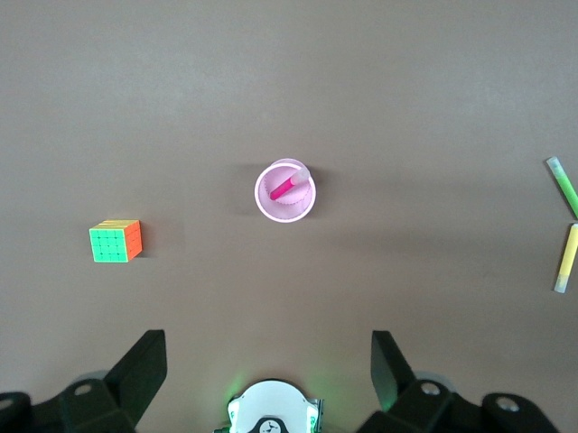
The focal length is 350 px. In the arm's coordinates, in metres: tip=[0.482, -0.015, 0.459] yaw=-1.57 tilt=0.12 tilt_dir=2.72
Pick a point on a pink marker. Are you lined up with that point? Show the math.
Pink marker: at (288, 187)
Going straight down, the gripper lands at: (297, 208)
Offset right in the picture ~ -0.014 m
Offset up in the picture ~ 0.036 m
Picture right, in the arm's axes = (cos(yaw), sin(yaw)) = (cos(-1.57), sin(-1.57)) = (0.001, -1.000)
Picture up, in the arm's axes = (-sin(yaw), cos(yaw)) = (1.000, 0.001)
Move = offset right * picture right + offset up * picture up = -0.014 * (0.001, -1.000) + 0.036 * (1.000, 0.001) = (0.036, 0.014) m
Goal = tip + move = (0.482, -0.015) + (0.036, 0.014) = (0.518, -0.001) m
Distance to move = sqrt(0.036**2 + 0.014**2) = 0.039 m
Lined up (within 0.02 m)? 0.039 >= 0.02, so no
